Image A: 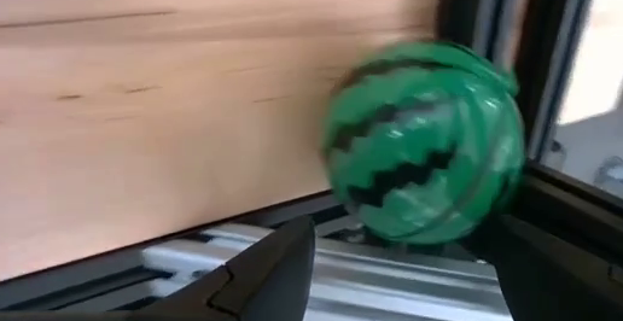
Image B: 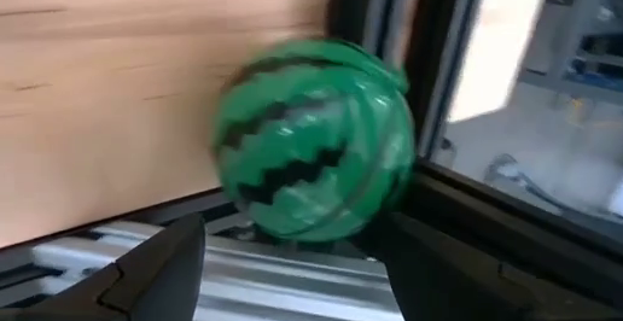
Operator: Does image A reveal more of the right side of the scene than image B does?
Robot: no
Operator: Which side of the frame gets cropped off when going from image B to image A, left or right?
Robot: right
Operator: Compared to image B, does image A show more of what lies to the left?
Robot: yes
